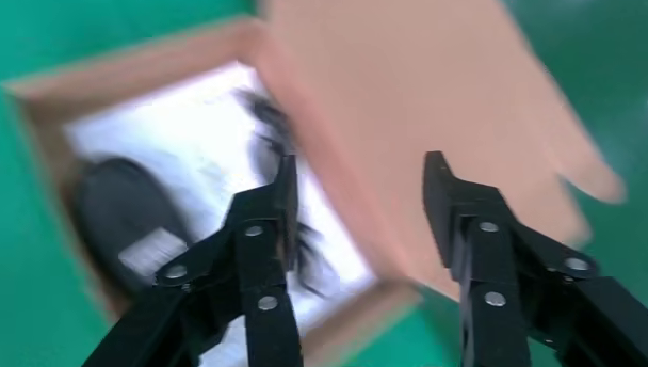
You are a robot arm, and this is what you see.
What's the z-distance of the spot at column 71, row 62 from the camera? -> 355 millimetres
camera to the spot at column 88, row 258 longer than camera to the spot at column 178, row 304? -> Yes
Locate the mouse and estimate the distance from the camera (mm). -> column 119, row 214, 304 millimetres
